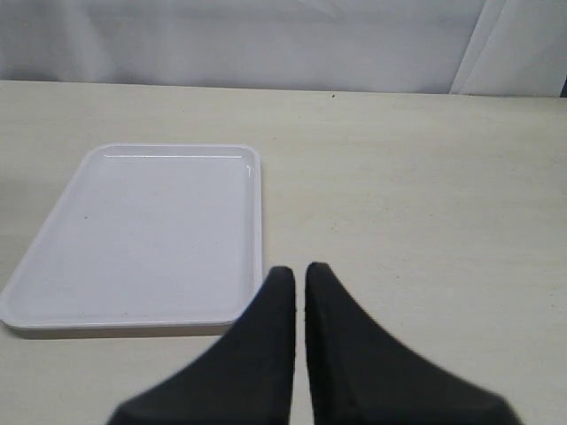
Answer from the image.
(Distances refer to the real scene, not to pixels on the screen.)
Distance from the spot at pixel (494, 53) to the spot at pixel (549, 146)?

around 18.3 centimetres

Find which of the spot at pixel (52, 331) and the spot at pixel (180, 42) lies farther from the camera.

the spot at pixel (180, 42)

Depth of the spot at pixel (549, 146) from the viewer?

around 59.5 centimetres

